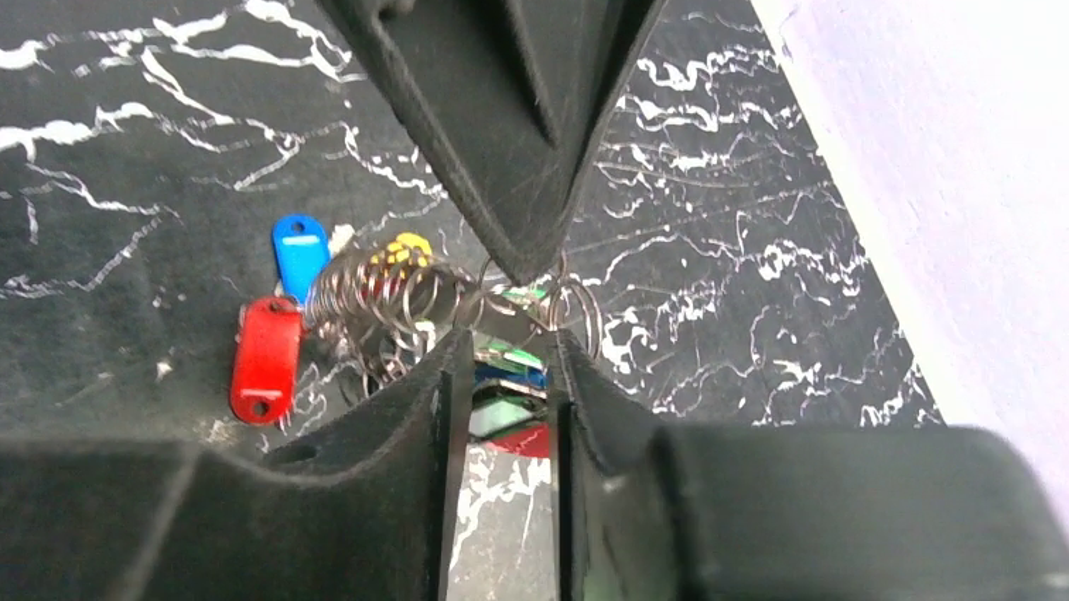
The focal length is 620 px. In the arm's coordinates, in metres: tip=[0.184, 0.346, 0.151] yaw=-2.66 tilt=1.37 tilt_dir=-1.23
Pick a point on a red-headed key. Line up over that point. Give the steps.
Red-headed key: pixel (260, 389)
Where the gripper would land: (480, 353)
Error right in the image ≈ -0.032 m
Error up in the image ≈ 0.010 m, after correcting for the viewing angle (in raw pixels, the point is below the landing spot)
Image right, in the arm's axes = (cos(yaw), sin(yaw)) = (cos(-2.66), sin(-2.66)) = (-0.886, -0.463)
Image up, in the arm's axes = (-sin(yaw), cos(yaw)) = (0.463, -0.886)
Move = error right × image right + error up × image up = -0.032 × (-0.886, -0.463) + 0.010 × (0.463, -0.886) = (0.033, 0.006) m
Target = tip + move = (0.184, 0.346) + (0.033, 0.006) = (0.217, 0.352) m
Length of the move = √(0.033² + 0.006²) = 0.034 m
Lined up already (within 0.02 m)? 0.034 ≥ 0.02, so no
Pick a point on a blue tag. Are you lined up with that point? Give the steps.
Blue tag: pixel (297, 236)
Where the gripper would land: (480, 353)
Error right in the image ≈ -0.026 m
Error up in the image ≈ 0.079 m
Image right, in the arm's axes = (cos(yaw), sin(yaw)) = (cos(-2.66), sin(-2.66)) = (-0.886, -0.463)
Image up, in the arm's axes = (-sin(yaw), cos(yaw)) = (0.463, -0.886)
Move = error right × image right + error up × image up = -0.026 × (-0.886, -0.463) + 0.079 × (0.463, -0.886) = (0.060, -0.058) m
Target = tip + move = (0.184, 0.346) + (0.060, -0.058) = (0.244, 0.288) m
Length of the move = √(0.060² + (-0.058)²) = 0.083 m
Lined up (within 0.02 m)? 0.083 ≥ 0.02, so no
